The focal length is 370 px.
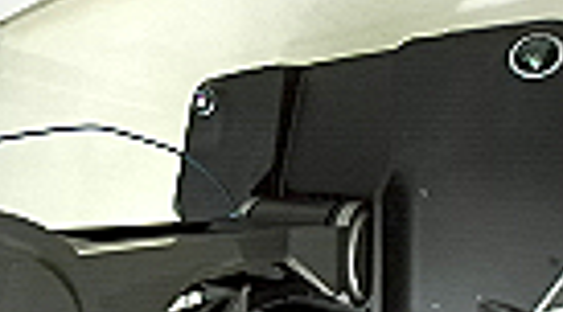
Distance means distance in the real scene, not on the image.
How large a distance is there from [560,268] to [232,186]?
46.7cm

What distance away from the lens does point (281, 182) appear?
0.61 m

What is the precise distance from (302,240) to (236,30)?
83.7 cm

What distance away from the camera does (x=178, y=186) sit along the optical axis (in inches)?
28.83

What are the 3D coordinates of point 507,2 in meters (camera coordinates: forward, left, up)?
(0.683, -0.436, 0.298)

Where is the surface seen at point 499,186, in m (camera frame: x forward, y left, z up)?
(0.415, -0.252, -0.036)

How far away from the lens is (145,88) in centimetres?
127.5

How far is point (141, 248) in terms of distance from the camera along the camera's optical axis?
23.5cm

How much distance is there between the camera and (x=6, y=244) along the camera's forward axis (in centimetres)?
17.3

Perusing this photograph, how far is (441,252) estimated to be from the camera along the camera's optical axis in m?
0.43

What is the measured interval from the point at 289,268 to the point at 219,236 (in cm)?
11.0

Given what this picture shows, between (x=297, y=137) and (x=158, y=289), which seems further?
(x=297, y=137)

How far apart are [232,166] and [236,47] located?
517 millimetres

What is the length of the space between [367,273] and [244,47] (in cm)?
77.4

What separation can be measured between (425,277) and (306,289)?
0.499 ft

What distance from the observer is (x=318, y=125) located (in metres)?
0.61

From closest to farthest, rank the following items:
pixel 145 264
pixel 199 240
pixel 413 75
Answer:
pixel 145 264 → pixel 199 240 → pixel 413 75

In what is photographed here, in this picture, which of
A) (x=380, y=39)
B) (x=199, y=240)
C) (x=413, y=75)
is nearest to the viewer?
(x=199, y=240)

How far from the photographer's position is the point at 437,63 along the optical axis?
1.545ft

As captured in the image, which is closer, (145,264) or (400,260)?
(145,264)

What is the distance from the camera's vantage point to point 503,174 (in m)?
0.41

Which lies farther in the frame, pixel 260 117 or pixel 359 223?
pixel 260 117

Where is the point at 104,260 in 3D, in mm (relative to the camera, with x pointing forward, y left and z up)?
(215, 98, -59)
